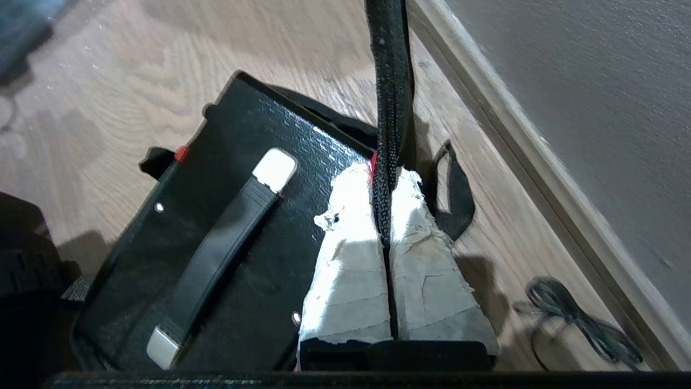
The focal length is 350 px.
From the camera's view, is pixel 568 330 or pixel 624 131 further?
pixel 568 330

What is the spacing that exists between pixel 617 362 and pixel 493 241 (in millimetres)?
161

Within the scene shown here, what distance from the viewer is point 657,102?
16.6 cm

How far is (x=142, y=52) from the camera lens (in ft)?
1.750

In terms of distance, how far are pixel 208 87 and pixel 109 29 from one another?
0.219m

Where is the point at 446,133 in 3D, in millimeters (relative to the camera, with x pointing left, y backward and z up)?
(-115, -409, 75)

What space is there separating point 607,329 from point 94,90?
0.737m

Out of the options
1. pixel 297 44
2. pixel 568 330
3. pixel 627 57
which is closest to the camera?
pixel 627 57

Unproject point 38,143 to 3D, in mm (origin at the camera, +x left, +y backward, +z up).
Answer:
(486, -542, 85)

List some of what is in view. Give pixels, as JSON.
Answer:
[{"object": "lid", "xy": [392, 108]}]

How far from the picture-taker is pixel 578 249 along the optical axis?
312mm

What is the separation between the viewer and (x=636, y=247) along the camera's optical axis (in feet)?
0.804

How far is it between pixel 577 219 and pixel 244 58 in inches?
17.78

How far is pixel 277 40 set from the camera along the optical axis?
488 millimetres

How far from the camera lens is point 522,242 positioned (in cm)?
37.8

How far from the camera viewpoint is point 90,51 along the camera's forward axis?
21.77 inches

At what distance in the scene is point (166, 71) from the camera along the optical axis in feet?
1.703

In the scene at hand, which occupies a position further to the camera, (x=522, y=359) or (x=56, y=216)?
(x=56, y=216)
